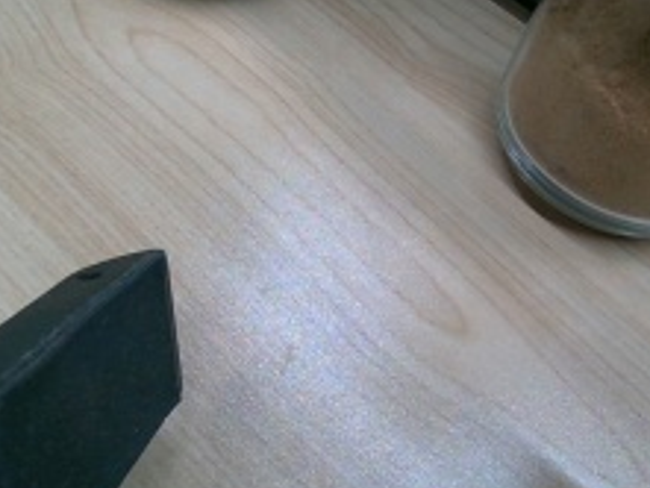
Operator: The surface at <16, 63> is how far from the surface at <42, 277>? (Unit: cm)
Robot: 5.5 cm
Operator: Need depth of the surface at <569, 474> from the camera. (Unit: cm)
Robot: 11.0 cm
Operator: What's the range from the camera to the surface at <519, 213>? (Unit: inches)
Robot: 5.7 in
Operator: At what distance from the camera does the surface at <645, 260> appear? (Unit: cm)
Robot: 14.2 cm
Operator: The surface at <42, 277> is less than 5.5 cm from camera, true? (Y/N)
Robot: N
